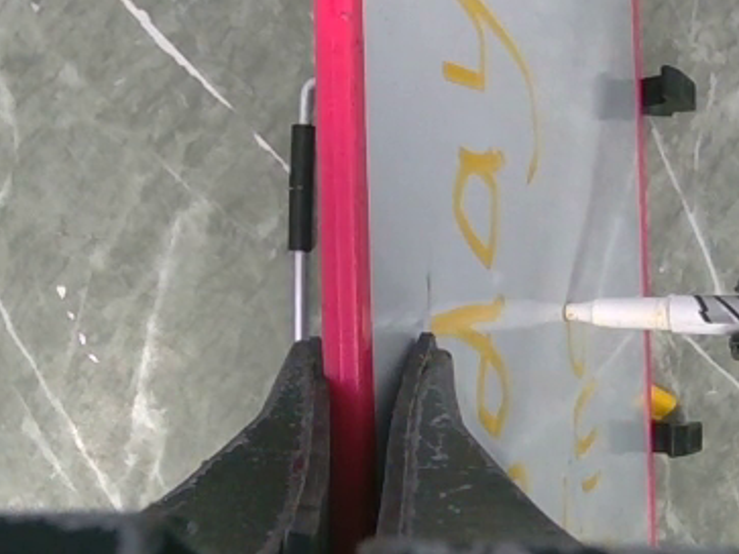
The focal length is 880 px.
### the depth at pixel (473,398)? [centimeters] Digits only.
16.9

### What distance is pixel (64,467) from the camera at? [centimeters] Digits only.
35.7

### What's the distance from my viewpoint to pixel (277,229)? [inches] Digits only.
14.6

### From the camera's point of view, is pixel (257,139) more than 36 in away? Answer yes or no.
no

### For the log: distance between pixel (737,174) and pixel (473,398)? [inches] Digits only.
11.4

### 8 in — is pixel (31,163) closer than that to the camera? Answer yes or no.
no

